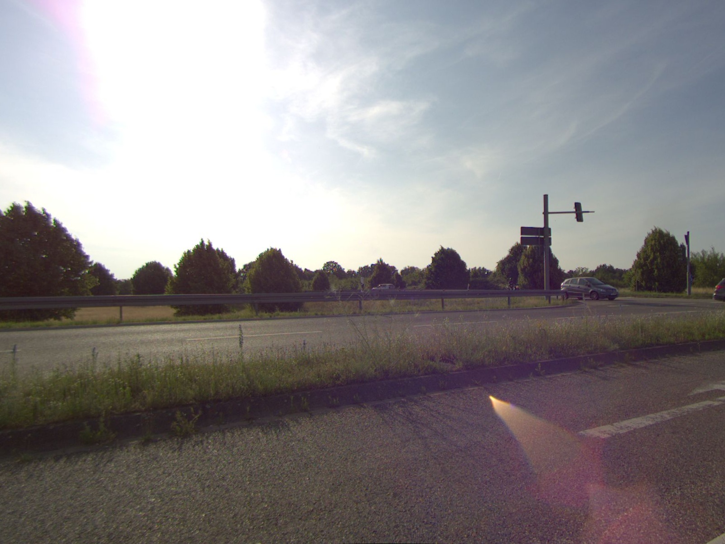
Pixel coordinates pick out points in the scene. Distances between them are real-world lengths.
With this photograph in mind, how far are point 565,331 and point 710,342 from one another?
12.3ft

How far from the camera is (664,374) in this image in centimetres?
639

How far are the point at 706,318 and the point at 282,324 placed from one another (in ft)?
34.9

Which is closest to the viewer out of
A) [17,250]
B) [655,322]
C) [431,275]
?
[655,322]

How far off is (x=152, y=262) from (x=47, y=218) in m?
64.7

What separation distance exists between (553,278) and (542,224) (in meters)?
30.5

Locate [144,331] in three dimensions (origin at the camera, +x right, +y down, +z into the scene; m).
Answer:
(-4.94, 1.30, 10.58)

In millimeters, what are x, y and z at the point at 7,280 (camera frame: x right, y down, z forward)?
(-14902, 346, 19961)

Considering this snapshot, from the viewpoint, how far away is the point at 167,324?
38.5ft

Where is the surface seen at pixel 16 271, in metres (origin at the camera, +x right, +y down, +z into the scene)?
(-14.16, -0.03, 19.45)

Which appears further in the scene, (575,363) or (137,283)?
(137,283)

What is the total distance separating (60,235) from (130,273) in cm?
6443

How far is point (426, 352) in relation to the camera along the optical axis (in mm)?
6970

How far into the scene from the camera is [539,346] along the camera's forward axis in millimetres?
7379

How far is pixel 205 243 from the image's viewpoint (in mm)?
32184

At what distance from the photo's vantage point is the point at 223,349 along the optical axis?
8.31 metres

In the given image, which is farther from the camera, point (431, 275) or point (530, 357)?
point (431, 275)

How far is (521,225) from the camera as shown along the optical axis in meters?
31.5

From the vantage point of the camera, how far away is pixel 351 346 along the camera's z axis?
20.4 ft

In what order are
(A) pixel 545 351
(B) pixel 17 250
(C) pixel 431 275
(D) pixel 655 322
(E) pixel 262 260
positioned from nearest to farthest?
(A) pixel 545 351, (D) pixel 655 322, (B) pixel 17 250, (E) pixel 262 260, (C) pixel 431 275

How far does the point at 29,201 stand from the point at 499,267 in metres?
65.8

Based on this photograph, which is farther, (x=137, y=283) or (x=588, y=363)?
(x=137, y=283)

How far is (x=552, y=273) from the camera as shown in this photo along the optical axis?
192 ft
